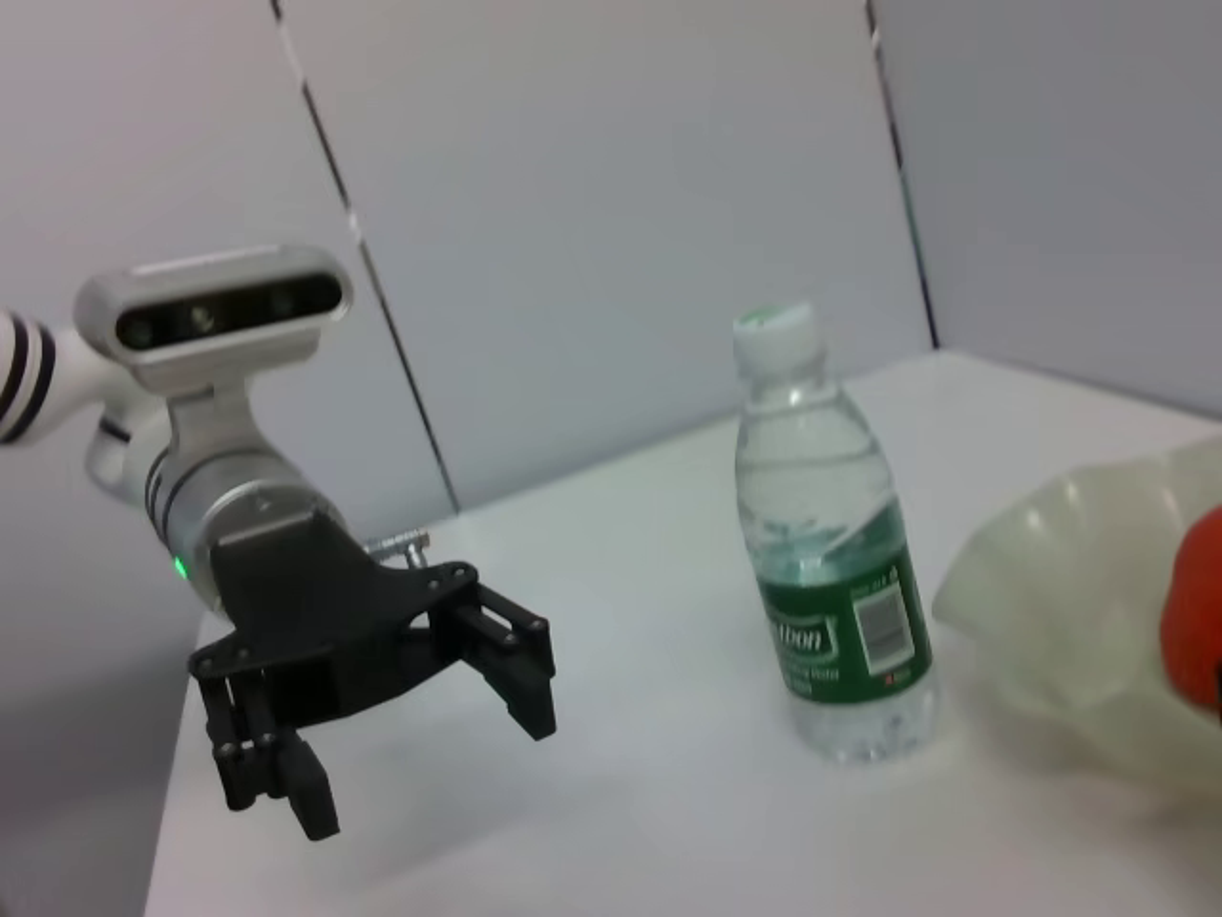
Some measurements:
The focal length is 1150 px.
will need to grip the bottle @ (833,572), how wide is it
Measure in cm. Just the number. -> 5.7
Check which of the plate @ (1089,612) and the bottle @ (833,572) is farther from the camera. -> plate
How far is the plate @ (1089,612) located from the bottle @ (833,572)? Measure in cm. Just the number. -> 13.6
